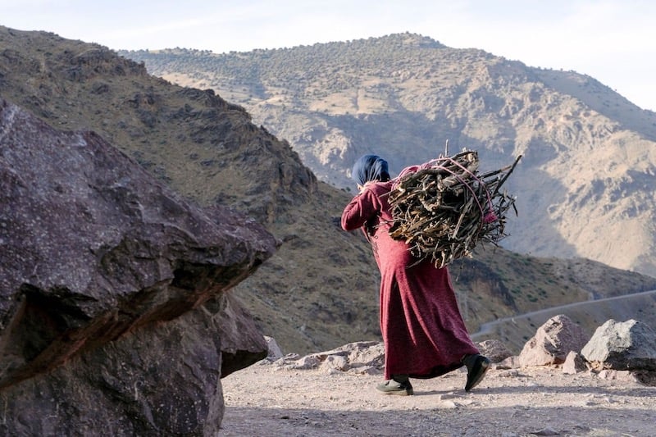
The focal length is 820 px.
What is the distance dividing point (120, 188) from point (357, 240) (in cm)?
2940

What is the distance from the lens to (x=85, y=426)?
371 centimetres

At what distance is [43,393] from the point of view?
3.65 m

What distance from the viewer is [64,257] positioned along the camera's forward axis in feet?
11.2

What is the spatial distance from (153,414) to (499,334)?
1203 inches

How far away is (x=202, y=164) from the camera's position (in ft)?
106

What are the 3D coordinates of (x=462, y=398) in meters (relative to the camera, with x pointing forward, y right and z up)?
(6.28, 1.03, -1.39)

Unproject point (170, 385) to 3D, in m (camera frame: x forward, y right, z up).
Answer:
(4.05, -0.78, -0.83)

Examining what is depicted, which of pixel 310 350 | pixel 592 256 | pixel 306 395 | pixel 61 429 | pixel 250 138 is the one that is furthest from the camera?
pixel 592 256

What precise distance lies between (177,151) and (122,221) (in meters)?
29.8

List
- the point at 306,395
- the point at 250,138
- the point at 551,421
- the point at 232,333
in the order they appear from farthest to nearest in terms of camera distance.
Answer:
the point at 250,138 > the point at 306,395 > the point at 551,421 > the point at 232,333

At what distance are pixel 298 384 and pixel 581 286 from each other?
4394 centimetres

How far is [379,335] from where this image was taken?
2619 centimetres

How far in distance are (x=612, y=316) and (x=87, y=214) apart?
144ft

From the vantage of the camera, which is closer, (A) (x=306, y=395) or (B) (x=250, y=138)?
(A) (x=306, y=395)

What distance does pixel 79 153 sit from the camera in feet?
12.7

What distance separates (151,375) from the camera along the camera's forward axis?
4.00 metres

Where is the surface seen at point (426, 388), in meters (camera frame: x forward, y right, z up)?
(7.00, 0.85, -1.45)

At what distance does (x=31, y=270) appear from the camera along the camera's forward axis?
3316mm

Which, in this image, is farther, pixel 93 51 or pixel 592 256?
pixel 592 256

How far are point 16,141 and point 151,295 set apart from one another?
909mm

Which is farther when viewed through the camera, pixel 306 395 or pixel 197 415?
pixel 306 395

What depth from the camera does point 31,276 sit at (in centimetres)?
330
